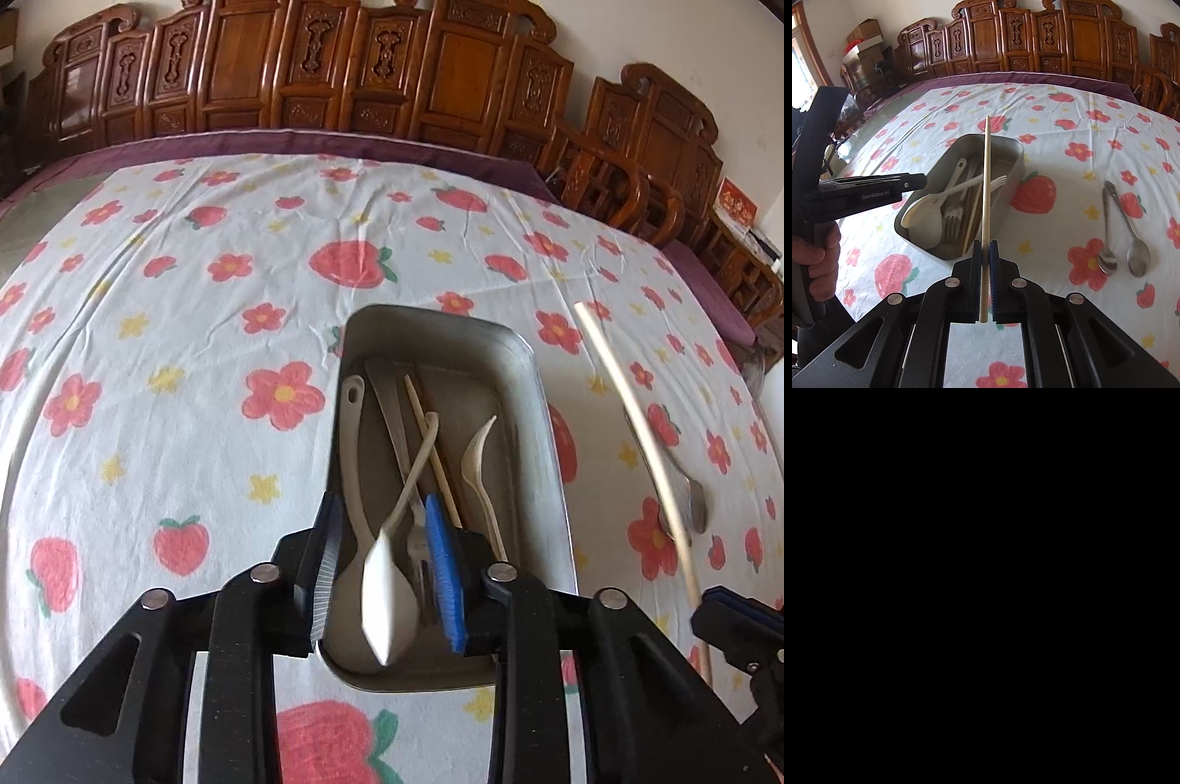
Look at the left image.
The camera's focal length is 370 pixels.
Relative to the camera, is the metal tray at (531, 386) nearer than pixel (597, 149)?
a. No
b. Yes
b

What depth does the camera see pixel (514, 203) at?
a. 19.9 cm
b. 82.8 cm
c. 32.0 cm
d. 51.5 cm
d

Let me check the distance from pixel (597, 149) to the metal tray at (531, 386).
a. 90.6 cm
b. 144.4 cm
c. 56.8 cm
a

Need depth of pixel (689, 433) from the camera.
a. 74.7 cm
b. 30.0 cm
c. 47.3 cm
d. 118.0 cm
b

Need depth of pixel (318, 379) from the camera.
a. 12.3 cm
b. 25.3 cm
b

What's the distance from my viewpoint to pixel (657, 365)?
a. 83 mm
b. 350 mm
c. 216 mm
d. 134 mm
b

